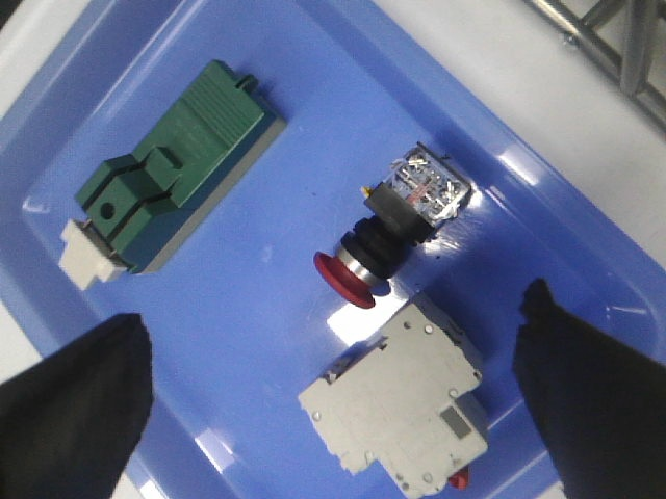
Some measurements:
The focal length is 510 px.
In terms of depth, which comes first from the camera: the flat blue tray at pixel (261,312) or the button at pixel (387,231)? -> the button
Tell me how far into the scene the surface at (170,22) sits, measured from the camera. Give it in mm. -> 305 mm
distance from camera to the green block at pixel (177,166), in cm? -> 26.4 cm
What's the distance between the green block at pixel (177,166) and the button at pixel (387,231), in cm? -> 11.4 cm
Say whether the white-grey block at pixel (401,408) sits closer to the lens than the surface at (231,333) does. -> yep
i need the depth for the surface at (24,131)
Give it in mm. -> 305 mm
